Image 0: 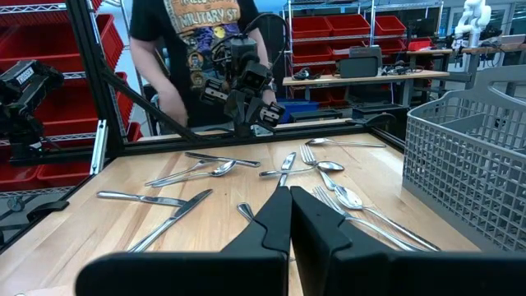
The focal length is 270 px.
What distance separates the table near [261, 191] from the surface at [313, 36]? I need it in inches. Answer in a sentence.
The direct distance between the table near [261, 191] and the surface at [313, 36] works out to 143 inches.
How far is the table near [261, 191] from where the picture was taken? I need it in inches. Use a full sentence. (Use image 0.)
The camera's distance to the table near [261, 191] comes out to 19 inches.
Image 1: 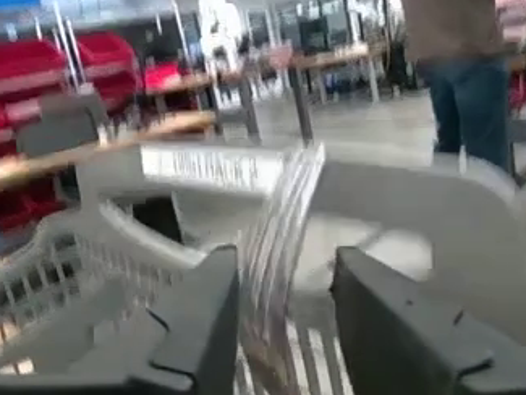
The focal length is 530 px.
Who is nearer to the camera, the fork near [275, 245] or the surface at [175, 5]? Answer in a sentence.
Weighing the fork near [275, 245] against the surface at [175, 5] for camera distance, the nearer is the fork near [275, 245].
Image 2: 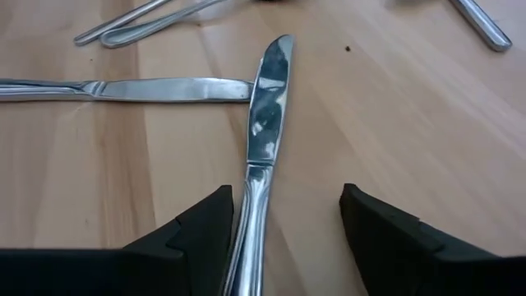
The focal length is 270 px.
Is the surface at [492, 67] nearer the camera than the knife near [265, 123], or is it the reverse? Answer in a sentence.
Checking the surface at [492, 67] against the knife near [265, 123], the one with less depth is the knife near [265, 123].
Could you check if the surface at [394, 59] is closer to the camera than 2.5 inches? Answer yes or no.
No
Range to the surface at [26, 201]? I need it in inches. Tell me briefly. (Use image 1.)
The depth of the surface at [26, 201] is 138 inches.
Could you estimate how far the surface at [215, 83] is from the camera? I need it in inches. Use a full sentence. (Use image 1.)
The camera's distance to the surface at [215, 83] comes out to 152 inches.
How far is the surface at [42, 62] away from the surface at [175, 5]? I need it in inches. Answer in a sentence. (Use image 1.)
Between the surface at [42, 62] and the surface at [175, 5], the distance is 81 inches.
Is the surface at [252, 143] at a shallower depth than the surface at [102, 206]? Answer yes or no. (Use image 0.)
No
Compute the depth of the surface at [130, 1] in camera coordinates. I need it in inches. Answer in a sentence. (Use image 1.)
Judging by eye, the surface at [130, 1] is 201 inches from the camera.
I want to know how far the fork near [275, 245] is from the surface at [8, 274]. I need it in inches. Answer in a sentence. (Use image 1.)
As the crow flies, the fork near [275, 245] to the surface at [8, 274] is 9 inches.
